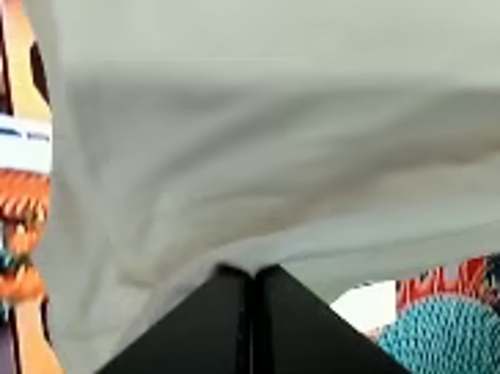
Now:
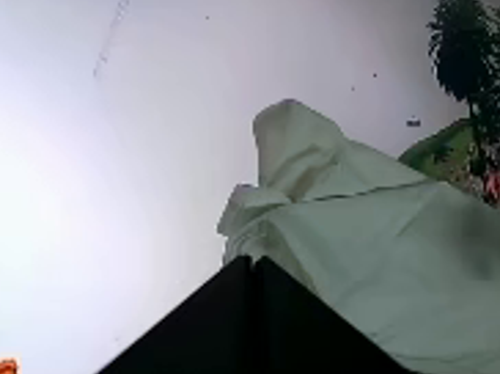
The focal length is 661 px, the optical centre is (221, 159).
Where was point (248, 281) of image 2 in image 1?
on the gripper
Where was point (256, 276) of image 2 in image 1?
on the gripper
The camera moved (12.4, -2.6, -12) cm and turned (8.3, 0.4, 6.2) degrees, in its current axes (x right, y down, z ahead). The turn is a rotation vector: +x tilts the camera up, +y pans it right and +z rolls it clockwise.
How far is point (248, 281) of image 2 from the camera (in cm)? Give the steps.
Same point in image 1: it moves with the camera, so can't triangulate
Depth ~ 14.7 cm
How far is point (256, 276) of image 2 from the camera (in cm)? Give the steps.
Same point in image 1: it moves with the camera, so can't triangulate
Depth ~ 14.6 cm
